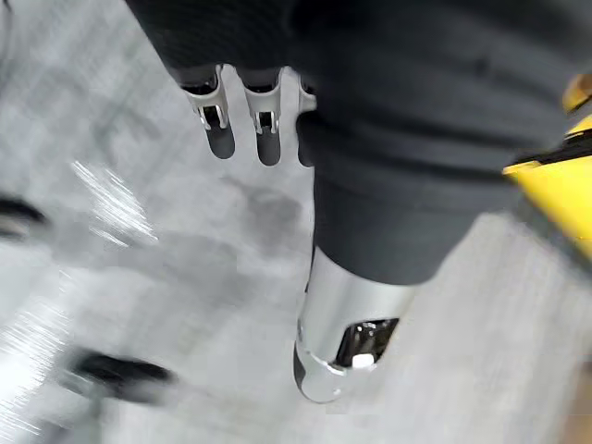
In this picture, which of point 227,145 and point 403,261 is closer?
point 403,261

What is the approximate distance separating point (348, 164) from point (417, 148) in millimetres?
15

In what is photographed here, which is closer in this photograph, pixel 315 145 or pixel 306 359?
pixel 315 145

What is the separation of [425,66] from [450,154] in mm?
19

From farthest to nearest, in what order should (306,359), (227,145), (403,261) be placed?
(227,145) → (306,359) → (403,261)

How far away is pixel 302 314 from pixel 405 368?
637mm

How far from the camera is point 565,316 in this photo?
89.1 centimetres

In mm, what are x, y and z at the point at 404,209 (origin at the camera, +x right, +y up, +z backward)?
(24, 5, -67)

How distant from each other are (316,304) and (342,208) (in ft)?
0.146

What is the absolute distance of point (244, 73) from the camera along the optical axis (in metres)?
0.133

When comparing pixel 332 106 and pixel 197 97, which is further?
pixel 197 97

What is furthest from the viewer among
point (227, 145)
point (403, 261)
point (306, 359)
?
point (227, 145)

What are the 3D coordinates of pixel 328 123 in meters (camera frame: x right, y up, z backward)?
(0.006, 0.025, -0.064)

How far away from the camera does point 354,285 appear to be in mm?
88

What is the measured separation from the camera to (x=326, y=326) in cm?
10.4

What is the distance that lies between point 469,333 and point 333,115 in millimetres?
825

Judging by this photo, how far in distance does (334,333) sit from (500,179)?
73mm

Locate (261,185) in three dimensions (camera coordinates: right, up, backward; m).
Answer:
(-0.084, 0.089, -0.551)

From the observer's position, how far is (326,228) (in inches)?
3.16

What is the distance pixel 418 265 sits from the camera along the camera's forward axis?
7.9cm

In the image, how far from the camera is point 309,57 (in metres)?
0.060

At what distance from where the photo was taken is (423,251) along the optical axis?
0.248 ft

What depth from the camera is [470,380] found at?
2.339ft
